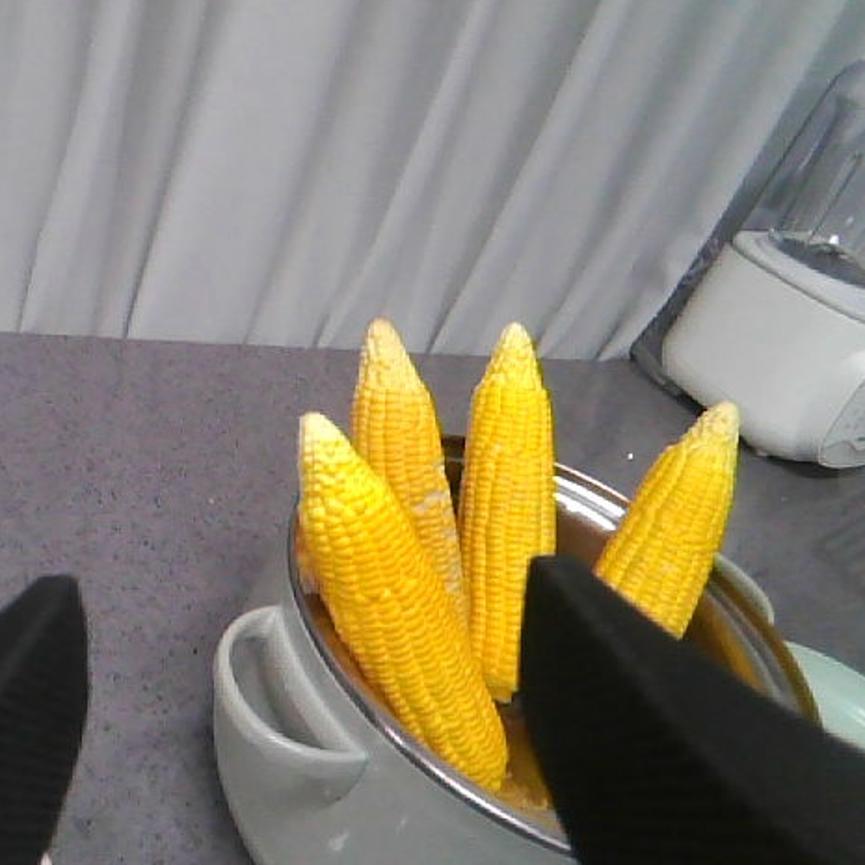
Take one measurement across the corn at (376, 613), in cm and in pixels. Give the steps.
Real size ≈ 4.3 cm
Opposite edges: (339, 632), (440, 583)
Size in pixels = √((440 − 339)² + (632 − 583)²) = 112 px
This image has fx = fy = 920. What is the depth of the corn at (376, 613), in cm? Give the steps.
Depth = focal length × real size ÷ size in pixels = 920 × 4.3 ÷ 112 = 35.3 cm
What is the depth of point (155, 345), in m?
0.76
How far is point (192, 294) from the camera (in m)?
0.76
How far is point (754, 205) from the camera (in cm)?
93.0
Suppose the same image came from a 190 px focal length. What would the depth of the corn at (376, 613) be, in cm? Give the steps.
Depth = focal length × real size ÷ size in pixels = 190 × 4.3 ÷ 112 = 7.3 cm
